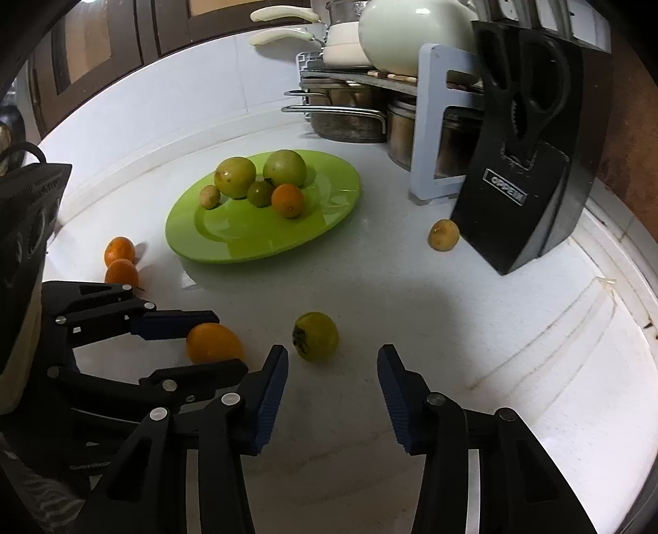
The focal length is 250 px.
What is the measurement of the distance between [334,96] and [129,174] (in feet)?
1.560

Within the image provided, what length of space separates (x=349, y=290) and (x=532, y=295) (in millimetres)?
163

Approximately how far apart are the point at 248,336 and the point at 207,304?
0.050 meters

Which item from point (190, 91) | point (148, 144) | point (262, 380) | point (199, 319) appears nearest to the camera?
point (262, 380)

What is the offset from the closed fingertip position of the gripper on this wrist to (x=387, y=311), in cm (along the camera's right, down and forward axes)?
(3.7, -1.6, 4.5)

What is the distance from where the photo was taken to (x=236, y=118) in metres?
0.435

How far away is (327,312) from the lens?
17.6 cm

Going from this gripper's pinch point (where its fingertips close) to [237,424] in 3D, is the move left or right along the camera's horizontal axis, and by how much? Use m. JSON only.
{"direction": "left", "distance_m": 0.031}

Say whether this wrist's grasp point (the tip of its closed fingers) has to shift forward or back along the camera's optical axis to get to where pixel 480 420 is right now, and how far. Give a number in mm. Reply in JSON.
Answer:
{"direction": "back", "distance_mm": 66}

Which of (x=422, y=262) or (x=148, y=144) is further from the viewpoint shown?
(x=148, y=144)

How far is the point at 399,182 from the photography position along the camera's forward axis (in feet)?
0.936

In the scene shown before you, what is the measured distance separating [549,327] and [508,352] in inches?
2.19

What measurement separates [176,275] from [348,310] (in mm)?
163

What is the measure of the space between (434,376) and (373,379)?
0.129 feet

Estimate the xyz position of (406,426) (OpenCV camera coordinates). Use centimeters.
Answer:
(2.3, 4.6, 6.8)

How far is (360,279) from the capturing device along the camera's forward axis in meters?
0.193

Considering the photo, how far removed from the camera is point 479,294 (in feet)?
0.582

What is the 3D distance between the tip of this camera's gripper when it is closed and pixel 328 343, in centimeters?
1.0

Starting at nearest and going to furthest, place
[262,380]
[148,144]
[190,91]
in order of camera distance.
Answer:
[262,380], [190,91], [148,144]

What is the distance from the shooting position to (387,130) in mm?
306

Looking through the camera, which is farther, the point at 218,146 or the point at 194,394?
the point at 218,146

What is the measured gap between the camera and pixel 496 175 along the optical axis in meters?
0.158

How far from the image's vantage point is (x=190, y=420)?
0.065 m

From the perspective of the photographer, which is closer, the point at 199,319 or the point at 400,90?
the point at 199,319

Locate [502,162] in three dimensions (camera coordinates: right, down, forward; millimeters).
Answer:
(132, -94, 150)

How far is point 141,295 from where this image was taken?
0.194 m

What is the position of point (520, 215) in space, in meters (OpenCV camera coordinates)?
(0.143, -0.051, 0.150)
